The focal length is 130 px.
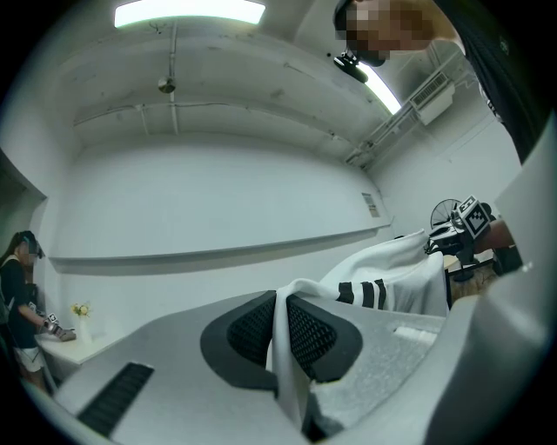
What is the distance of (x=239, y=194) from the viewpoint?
1.36 m

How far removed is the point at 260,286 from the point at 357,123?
10.308 ft

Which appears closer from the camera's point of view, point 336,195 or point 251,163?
point 251,163

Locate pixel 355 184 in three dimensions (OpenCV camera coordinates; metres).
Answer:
(1.585, -0.786, 2.463)

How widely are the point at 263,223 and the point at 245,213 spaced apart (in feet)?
0.68

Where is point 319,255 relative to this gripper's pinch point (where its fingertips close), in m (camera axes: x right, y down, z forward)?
(0.499, 0.371, 1.472)

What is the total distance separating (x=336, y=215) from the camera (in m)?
1.85

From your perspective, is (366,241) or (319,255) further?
(366,241)

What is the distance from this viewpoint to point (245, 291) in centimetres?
113.9

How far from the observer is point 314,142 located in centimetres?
212.9

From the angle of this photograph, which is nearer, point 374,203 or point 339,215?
point 339,215

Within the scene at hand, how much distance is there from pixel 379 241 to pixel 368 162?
2.05 metres

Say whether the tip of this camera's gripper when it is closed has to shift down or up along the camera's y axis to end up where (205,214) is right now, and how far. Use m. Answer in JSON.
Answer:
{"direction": "up", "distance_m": 0.130}

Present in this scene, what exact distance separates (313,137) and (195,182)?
199.1 cm

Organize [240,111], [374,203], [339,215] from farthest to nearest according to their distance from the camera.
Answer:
[374,203] > [339,215] > [240,111]

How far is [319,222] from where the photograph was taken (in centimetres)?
166.6

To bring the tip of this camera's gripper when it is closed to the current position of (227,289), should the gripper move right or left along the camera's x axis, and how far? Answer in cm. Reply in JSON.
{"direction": "left", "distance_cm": 48.4}

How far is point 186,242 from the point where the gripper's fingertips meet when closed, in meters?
1.21

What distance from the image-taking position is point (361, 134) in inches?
87.03

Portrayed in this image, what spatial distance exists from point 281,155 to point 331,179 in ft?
3.12

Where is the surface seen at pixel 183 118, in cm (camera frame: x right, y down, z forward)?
(-124.7, -134.8, 120.7)

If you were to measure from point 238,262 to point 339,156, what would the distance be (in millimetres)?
2809

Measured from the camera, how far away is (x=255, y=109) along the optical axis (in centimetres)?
136.2

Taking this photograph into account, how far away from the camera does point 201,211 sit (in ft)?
3.74

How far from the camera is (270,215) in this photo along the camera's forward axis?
1.41 metres

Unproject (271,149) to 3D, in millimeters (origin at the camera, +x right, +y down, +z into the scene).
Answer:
(-113, -1102, 1845)

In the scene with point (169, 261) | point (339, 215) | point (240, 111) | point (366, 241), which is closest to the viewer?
point (169, 261)
